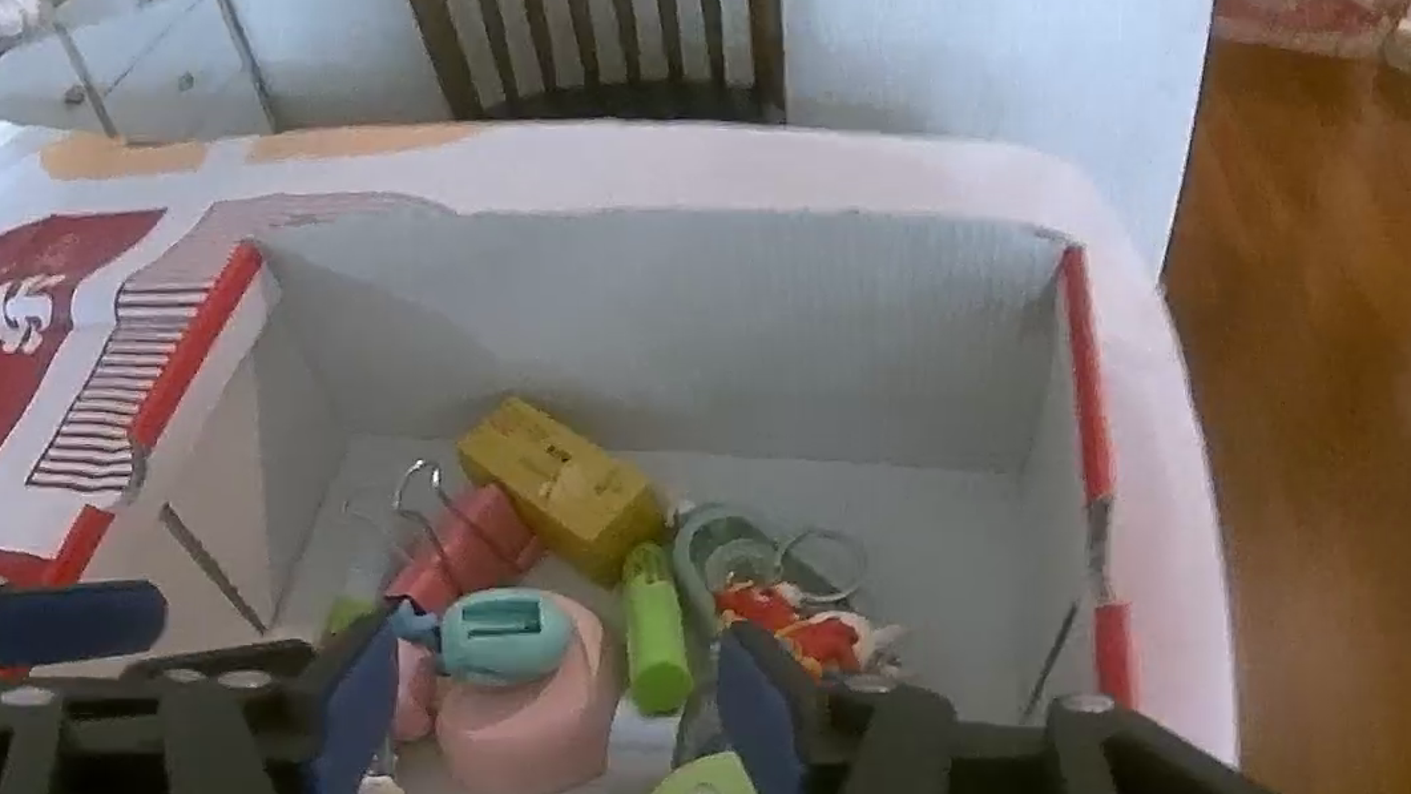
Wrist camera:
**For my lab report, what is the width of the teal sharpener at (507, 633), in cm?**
Approximately 2.9 centimetres.

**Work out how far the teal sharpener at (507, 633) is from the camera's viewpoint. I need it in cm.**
That's 29.6 centimetres.

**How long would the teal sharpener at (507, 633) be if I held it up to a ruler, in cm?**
4.3 centimetres end to end.

